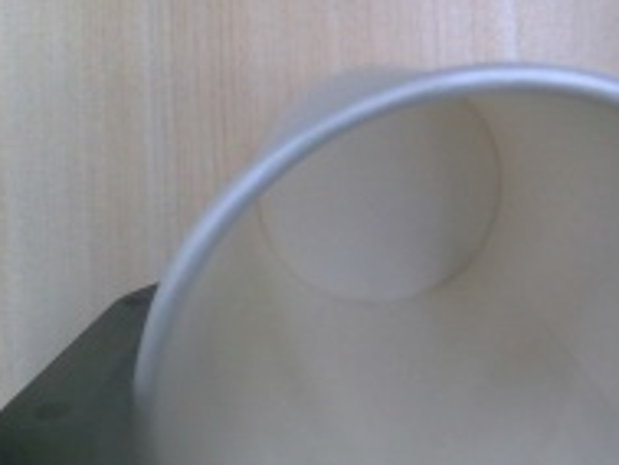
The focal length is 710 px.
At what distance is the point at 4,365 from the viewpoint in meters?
0.175

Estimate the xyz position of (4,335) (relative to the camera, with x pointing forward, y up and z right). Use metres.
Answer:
(0.175, -0.024, -0.070)

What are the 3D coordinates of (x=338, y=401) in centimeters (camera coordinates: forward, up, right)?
(11.7, -2.8, 0.5)

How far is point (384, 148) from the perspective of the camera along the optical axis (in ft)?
0.541

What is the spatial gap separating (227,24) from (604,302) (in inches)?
4.52

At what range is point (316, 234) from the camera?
0.167 meters

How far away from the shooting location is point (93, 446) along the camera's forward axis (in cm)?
6.6

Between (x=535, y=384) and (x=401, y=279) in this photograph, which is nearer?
(x=535, y=384)

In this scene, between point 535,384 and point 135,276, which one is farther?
point 135,276

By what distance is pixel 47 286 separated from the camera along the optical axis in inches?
6.90

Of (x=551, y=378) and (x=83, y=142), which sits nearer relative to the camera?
(x=551, y=378)

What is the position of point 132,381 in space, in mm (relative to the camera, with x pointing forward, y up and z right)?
(74, -15, -18)

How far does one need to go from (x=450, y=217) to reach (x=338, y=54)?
48 mm

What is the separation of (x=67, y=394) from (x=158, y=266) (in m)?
0.105

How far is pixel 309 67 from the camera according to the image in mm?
175

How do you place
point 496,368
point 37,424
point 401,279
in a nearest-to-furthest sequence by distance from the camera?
point 37,424 < point 496,368 < point 401,279

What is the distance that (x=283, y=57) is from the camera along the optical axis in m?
0.175

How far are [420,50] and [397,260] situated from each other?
51 mm

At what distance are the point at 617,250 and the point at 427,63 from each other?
0.090 m

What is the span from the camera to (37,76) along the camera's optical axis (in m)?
0.179

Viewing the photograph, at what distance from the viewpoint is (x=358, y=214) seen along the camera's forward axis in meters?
0.166

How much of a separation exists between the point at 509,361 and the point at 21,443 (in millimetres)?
84

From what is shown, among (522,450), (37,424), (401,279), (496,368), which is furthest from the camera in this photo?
(401,279)
